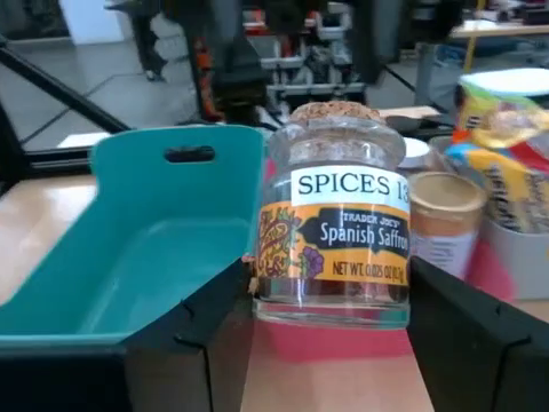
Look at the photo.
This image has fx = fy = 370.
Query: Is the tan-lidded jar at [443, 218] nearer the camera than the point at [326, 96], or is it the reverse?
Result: The tan-lidded jar at [443, 218]
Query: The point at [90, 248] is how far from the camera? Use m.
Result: 0.369 m
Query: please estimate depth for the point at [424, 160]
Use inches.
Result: 13.7 in
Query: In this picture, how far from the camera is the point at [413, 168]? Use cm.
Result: 35.3 cm
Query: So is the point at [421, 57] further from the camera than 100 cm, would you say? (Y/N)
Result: Y
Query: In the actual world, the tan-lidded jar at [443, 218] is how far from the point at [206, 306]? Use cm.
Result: 23.7 cm
